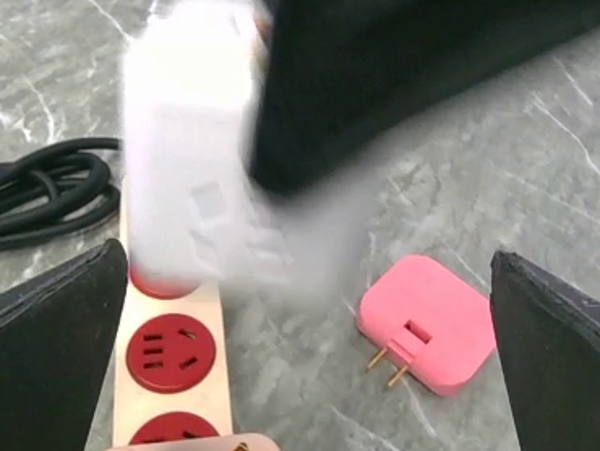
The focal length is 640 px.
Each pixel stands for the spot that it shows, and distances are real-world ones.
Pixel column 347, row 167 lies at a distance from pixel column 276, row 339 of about 20.6 centimetres.
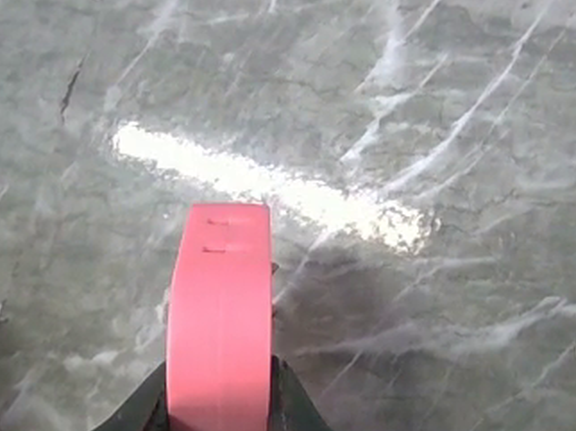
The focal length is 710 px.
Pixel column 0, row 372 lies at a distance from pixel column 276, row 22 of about 13.1 centimetres.
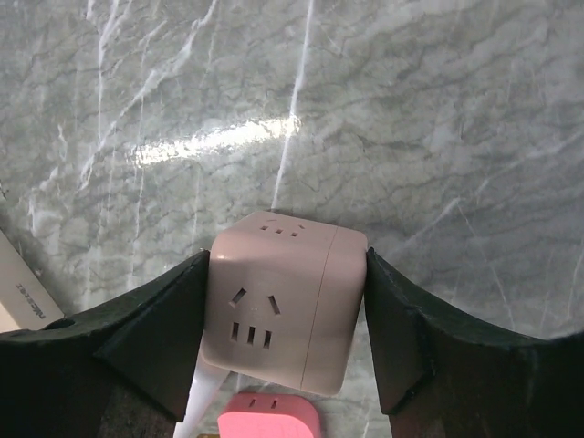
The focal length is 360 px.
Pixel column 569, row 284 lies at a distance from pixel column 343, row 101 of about 13.2 centimetres.
